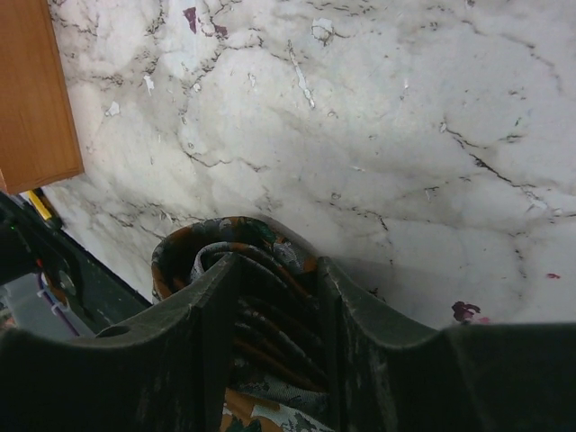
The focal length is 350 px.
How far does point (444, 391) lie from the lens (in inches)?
1.31

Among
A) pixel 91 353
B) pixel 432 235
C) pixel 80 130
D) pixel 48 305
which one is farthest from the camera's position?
pixel 48 305

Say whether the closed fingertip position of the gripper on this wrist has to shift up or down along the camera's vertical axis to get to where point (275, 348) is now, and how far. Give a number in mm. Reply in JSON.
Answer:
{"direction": "down", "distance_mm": 32}

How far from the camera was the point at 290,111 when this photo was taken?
5.16 inches

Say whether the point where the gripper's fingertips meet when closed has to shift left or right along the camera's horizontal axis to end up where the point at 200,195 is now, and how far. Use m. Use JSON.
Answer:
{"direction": "left", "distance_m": 0.042}

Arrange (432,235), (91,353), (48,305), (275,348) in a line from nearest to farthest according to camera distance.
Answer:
1. (91,353)
2. (432,235)
3. (275,348)
4. (48,305)

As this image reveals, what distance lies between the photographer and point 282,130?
0.137m

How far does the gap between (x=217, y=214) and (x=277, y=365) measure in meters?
0.082

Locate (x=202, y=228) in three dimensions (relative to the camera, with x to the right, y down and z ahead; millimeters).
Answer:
(-41, 4, 164)

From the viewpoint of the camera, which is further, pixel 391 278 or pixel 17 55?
pixel 17 55

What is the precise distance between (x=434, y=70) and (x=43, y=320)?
2.027 ft

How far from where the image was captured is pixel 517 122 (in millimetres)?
91

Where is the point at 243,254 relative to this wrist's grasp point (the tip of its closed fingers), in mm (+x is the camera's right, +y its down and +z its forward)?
(-15, -4, 5)

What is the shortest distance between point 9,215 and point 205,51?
0.377 m

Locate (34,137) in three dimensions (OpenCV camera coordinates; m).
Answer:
(-0.161, -0.051, 0.219)

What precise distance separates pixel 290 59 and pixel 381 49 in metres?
0.033

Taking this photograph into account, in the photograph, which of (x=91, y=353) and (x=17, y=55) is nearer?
(x=91, y=353)

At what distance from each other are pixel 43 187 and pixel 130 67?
0.212 meters

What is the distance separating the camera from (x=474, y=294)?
0.383 feet

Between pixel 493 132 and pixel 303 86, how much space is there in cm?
6.3

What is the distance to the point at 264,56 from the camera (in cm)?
12.8

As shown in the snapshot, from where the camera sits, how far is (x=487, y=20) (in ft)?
0.283

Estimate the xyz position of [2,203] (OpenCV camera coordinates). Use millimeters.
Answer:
(-333, -17, 403)

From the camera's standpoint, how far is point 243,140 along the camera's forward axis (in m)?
0.151

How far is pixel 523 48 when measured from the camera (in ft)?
0.277

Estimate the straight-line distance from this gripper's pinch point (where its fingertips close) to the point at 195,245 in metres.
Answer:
0.042

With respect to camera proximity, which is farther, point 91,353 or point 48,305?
point 48,305
